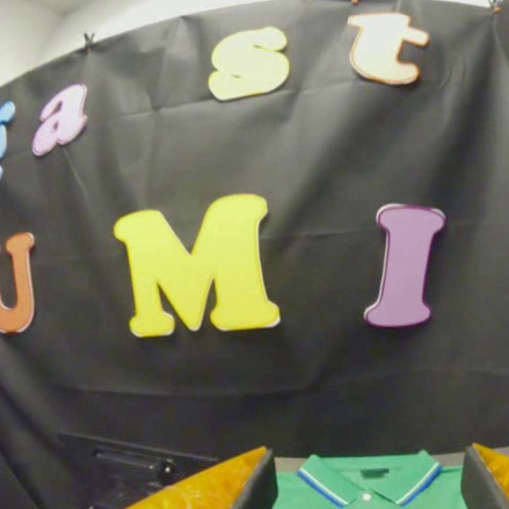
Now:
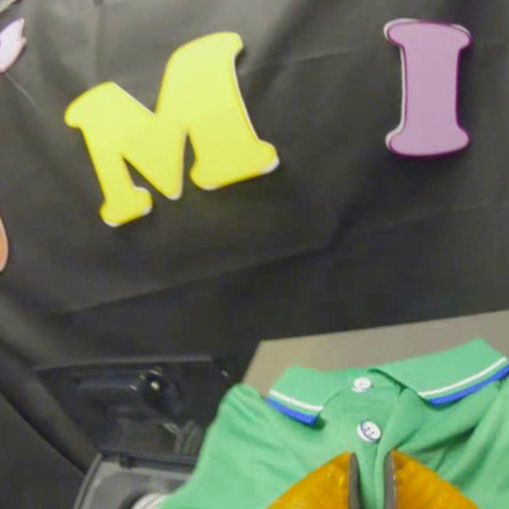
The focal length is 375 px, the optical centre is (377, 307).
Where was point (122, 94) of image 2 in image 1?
[165, 226]
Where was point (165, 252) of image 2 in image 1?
[176, 368]
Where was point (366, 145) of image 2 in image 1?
[350, 313]
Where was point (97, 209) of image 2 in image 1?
[127, 318]
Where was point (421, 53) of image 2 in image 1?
[402, 238]
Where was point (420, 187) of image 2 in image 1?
[388, 348]
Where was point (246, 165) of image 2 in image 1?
[255, 318]
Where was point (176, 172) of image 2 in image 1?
[199, 309]
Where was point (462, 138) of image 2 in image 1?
[425, 313]
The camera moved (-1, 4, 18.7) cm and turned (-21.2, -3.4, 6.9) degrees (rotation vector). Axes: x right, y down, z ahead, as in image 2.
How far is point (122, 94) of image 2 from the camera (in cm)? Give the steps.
Same point in image 1: (165, 226)
Lens distortion: too large to triangulate
Estimated depth ≈ 42.5 cm
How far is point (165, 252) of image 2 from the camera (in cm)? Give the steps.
Same point in image 1: (176, 368)
Lens distortion: too large to triangulate
Estimated depth ≈ 62.1 cm
